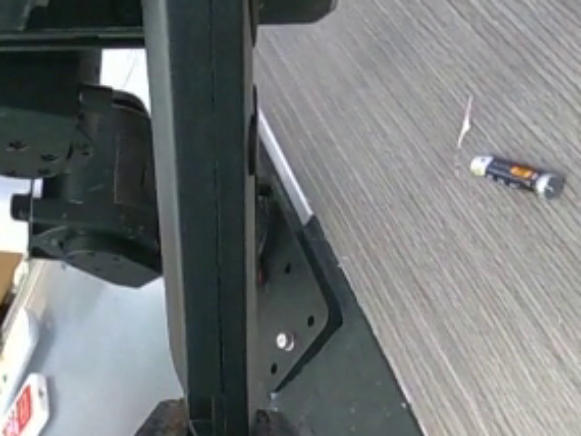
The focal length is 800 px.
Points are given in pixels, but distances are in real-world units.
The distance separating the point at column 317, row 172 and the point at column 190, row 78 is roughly 14.6 in.
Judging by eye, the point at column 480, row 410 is 12.9 in from the camera.
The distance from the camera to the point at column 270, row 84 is 20.5 in.
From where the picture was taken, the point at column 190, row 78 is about 3.6 in away.
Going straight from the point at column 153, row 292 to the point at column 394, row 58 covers 10.8 in.
